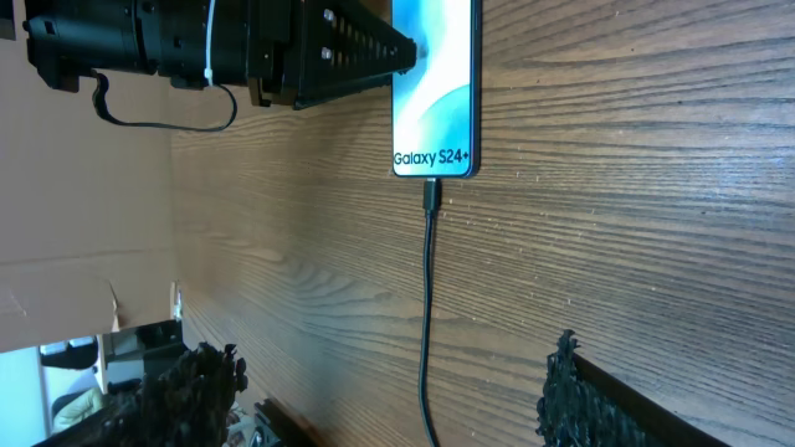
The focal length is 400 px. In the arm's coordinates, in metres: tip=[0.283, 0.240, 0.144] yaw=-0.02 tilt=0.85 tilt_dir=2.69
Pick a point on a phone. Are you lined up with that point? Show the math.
Phone: pixel (437, 88)
Where the gripper would land if it went straight down: (618, 270)
Gap right in the image ≈ -0.113 m
Gap up in the image ≈ 0.105 m
Image right, in the arm's axes = (cos(yaw), sin(yaw)) = (cos(-0.02), sin(-0.02)) = (1.000, -0.020)
Image up, in the arm's axes = (-sin(yaw), cos(yaw)) = (0.020, 1.000)
Move = gap right * image right + gap up * image up = -0.113 * (1.000, -0.020) + 0.105 * (0.020, 1.000) = (-0.111, 0.107) m
Target = tip + move = (0.283, 0.240) + (-0.111, 0.107) = (0.172, 0.347) m
Distance to move = sqrt((-0.111)^2 + 0.107^2) = 0.154 m
Lined up (within 0.02 m)? 0.154 >= 0.02, so no
